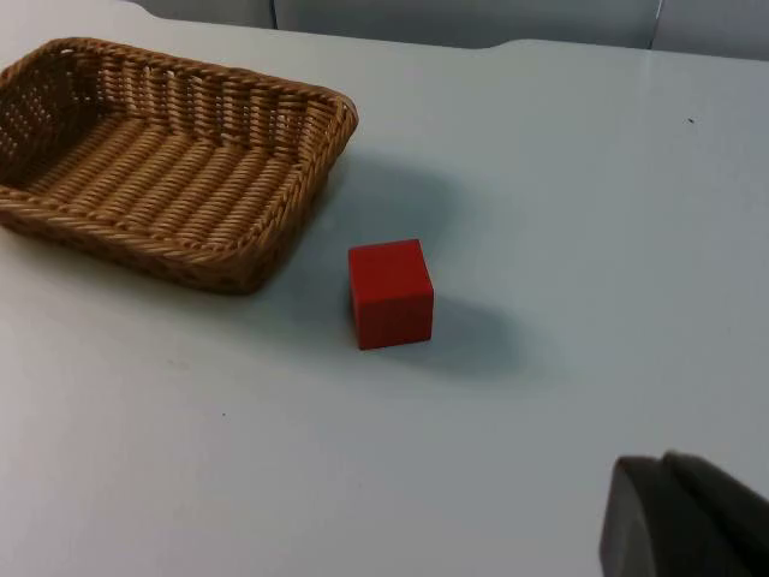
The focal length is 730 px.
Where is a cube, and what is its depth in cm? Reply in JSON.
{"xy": [391, 292], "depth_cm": 45.7}
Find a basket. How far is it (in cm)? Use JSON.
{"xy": [168, 162], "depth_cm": 62.1}
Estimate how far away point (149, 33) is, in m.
0.778
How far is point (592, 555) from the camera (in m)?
0.393
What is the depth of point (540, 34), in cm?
77.3
